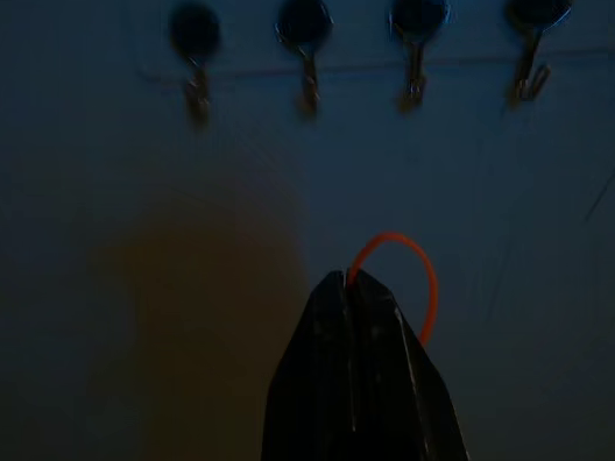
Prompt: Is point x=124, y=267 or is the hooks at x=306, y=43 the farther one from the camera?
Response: point x=124, y=267

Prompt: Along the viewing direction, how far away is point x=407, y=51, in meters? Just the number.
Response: 0.189

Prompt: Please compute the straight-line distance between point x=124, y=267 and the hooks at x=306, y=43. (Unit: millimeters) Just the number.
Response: 131

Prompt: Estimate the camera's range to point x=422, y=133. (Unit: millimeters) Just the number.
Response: 194

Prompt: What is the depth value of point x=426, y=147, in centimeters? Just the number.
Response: 19.6

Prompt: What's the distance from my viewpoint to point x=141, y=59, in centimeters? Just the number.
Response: 19.8

